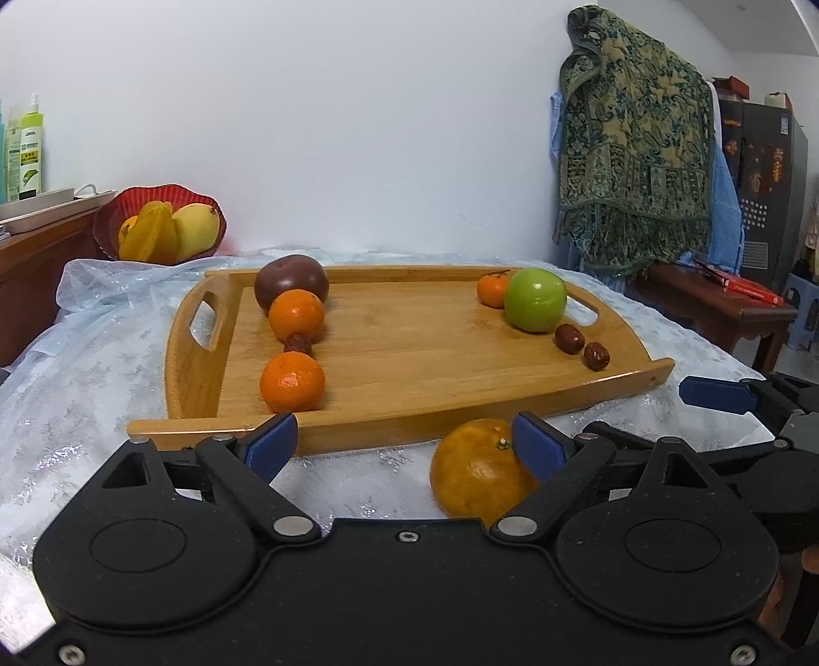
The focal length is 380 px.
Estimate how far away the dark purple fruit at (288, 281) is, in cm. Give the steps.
Actual span ~ 6.4 cm
Opposite edges: (254, 288), (326, 275)
Span in the image = sqrt((326 - 254)**2 + (288 - 275)**2) = 73 px
Distance from the camera = focal length * actual span / span in the image = 380 * 6.4 / 73 = 33.3 cm
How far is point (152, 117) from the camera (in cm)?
51.5
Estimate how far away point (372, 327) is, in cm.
32.3
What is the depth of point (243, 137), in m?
0.597
